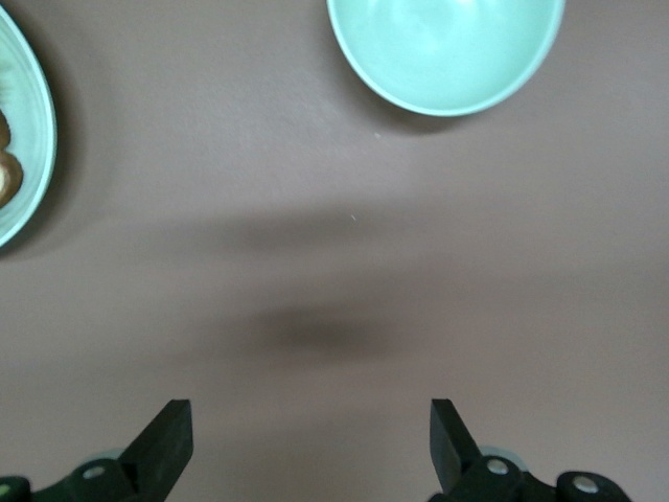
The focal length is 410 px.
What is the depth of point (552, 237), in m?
0.312
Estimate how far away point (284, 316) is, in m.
0.309
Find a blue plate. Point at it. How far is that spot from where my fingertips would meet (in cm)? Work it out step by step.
Where the fingertips would meet: at (312, 408), depth ≈ 16.4 cm
Blue plate: at (446, 58), depth ≈ 26.8 cm
Ahead = object depth - fingertip depth = 26.8 - 16.4 = 10.4 cm
Right of the fingertips ≈ 8.3 cm
Down from the fingertips ≈ -19.4 cm
Total distance = √(ahead² + right² + down²) = √(10.4² + 8.3² + (-19.4)²) = 23.5 cm
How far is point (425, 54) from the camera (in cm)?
26.9
